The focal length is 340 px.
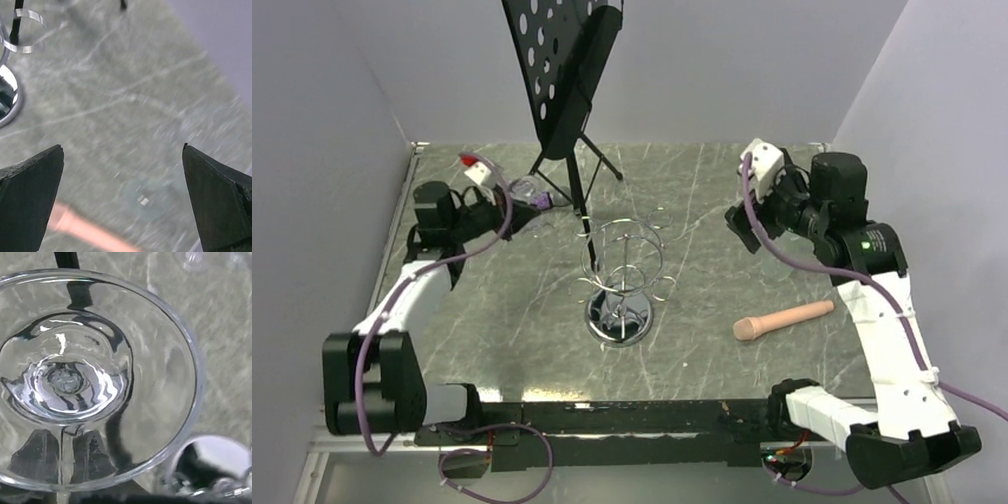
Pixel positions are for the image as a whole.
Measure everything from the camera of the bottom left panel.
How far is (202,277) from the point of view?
0.594 meters

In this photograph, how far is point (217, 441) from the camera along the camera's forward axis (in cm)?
41.5

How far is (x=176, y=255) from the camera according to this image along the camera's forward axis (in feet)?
1.984

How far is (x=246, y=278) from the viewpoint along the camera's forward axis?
0.637 meters

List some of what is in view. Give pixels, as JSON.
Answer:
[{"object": "wine glass", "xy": [62, 379]}]

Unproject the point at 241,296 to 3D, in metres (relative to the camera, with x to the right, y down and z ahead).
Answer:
(0.193, -0.138, 0.604)

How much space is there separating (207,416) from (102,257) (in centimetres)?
28.8

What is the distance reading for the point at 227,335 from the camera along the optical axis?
0.539m

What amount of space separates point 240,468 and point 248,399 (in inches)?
4.63

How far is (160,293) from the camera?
0.537m

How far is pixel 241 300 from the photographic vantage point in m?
0.598

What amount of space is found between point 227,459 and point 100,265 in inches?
12.99

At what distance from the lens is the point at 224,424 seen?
1.467 ft

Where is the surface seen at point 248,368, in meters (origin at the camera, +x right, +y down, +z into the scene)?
(0.174, -0.014, 0.517)

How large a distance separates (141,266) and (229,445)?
307 mm
